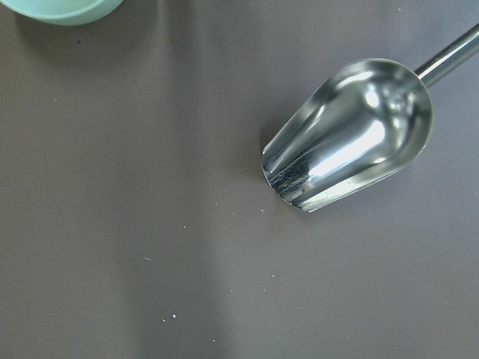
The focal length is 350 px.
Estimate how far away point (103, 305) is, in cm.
33.1
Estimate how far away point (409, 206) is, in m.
0.322
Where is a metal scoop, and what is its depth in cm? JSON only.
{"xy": [348, 134], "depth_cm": 29.7}
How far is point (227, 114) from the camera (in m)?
0.324
